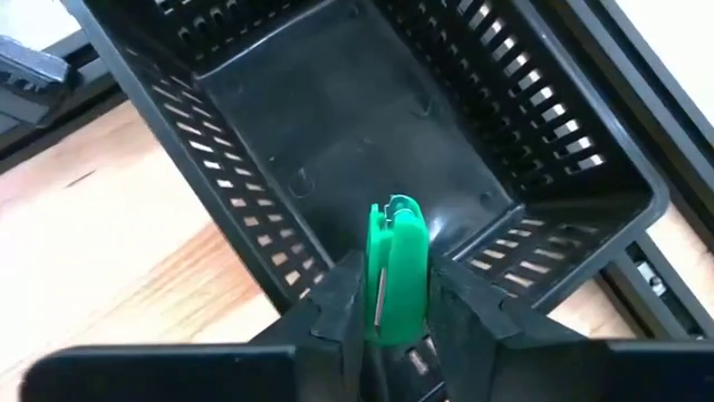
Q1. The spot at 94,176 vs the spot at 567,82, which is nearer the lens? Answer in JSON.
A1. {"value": "spot at 567,82"}

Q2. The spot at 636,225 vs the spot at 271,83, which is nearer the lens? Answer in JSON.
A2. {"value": "spot at 636,225"}

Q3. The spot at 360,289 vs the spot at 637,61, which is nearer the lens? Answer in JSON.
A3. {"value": "spot at 360,289"}

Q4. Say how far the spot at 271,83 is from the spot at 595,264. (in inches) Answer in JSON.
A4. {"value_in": 5.3}

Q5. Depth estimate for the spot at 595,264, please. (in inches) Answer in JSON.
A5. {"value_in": 4.0}

